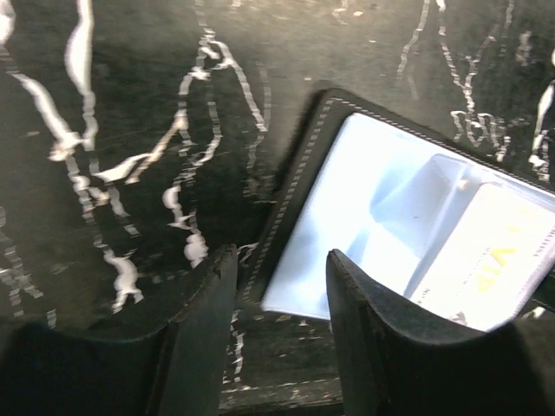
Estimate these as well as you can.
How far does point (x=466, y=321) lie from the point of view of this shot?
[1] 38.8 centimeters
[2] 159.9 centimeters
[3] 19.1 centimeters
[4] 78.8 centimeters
3
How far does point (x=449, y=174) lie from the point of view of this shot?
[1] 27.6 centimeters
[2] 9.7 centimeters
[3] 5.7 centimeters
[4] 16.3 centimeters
4
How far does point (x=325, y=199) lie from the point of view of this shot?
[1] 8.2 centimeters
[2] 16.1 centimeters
2
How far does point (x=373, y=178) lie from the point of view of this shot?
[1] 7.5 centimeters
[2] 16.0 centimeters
2
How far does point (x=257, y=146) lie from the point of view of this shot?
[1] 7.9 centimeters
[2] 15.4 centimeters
2
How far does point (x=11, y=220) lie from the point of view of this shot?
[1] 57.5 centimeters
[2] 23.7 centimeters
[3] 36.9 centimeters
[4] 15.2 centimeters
4
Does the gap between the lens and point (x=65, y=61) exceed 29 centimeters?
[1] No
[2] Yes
1
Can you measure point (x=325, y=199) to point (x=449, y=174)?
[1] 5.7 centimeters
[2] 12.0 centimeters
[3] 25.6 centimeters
1
